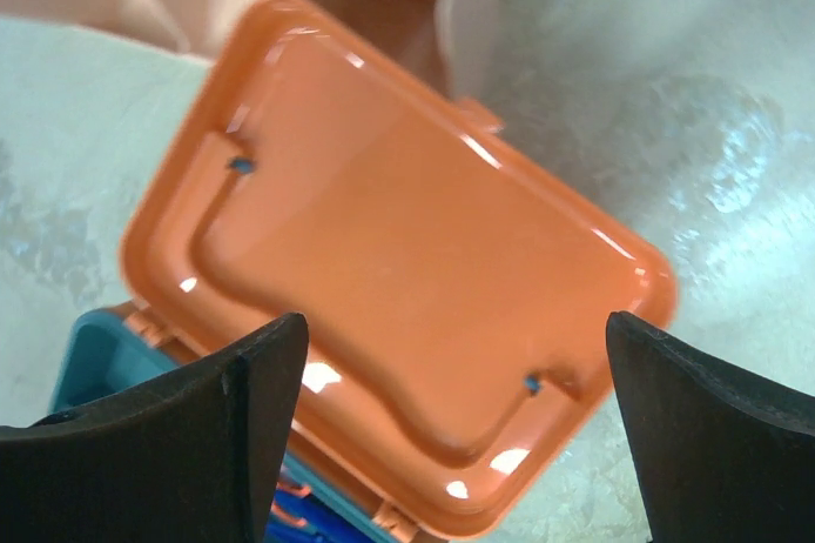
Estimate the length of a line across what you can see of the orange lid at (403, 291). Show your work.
Actual size ≈ 21.7 cm
Edges: (181, 130), (583, 422)
Apparent size = √((583 - 181)² + (422 - 130)²) = 497 px
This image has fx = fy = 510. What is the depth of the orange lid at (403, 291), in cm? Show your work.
Distance from the camera = focal length · actual size / apparent size = 510 · 21.7 / 497 = 22.3 cm
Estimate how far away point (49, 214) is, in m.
0.41
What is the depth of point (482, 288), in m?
0.23
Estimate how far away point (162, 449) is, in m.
0.08
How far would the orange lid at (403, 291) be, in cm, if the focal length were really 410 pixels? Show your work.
Distance from the camera = focal length · actual size / apparent size = 410 · 21.7 / 497 = 17.9 cm
